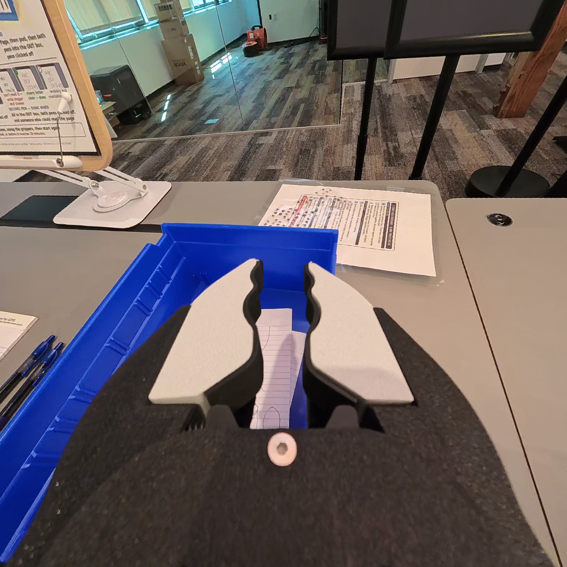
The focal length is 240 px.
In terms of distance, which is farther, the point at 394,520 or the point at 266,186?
the point at 266,186

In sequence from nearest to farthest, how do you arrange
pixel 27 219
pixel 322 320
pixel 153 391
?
pixel 153 391, pixel 322 320, pixel 27 219

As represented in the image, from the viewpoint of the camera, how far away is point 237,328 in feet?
0.270

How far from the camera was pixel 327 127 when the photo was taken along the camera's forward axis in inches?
94.43

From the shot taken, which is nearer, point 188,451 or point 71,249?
point 188,451

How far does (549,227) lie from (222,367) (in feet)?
1.833

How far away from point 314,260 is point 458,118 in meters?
2.826

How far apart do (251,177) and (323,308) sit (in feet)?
6.905

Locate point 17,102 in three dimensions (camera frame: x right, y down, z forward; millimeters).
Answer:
(-377, -257, 340)

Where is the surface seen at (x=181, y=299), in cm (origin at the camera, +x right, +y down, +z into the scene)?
(-13.8, 2.2, 32.3)

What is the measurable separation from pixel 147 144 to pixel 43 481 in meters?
3.432

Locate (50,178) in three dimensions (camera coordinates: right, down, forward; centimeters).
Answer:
(-245.7, -110.7, 251.7)

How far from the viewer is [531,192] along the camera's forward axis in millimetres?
1324

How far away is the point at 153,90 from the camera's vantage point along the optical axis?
4000 millimetres

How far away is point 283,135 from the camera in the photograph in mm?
2415

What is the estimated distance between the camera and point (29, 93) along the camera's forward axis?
328 millimetres

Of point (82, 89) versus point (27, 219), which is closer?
point (82, 89)

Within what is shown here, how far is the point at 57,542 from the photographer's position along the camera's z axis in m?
0.037

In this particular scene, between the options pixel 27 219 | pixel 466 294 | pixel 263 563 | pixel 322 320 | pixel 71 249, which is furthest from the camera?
pixel 27 219

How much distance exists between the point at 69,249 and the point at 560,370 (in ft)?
2.450

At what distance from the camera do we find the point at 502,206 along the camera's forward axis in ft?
1.405

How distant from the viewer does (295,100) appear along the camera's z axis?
3.024 m

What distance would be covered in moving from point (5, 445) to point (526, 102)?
3178mm
